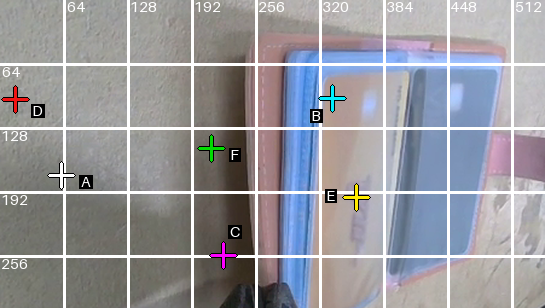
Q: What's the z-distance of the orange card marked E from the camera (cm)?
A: 17.2
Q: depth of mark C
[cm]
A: 16.4
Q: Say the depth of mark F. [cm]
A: 15.3
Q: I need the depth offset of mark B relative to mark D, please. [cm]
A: 3.5
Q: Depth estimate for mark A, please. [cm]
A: 12.7
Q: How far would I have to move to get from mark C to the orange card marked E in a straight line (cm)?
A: 4.8
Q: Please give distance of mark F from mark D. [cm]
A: 5.4
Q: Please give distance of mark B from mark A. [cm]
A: 7.6
